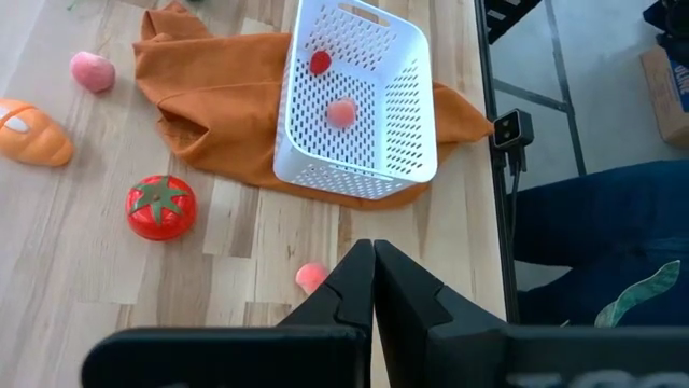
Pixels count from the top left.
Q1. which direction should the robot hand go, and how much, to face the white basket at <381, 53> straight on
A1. Right: 3.1 cm; up: 7.5 cm.

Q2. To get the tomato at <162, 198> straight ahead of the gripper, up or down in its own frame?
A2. Down.

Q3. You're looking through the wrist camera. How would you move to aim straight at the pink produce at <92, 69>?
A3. Left: 23.6 cm; up: 5.7 cm.

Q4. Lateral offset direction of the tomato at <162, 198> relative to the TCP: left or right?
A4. Left.

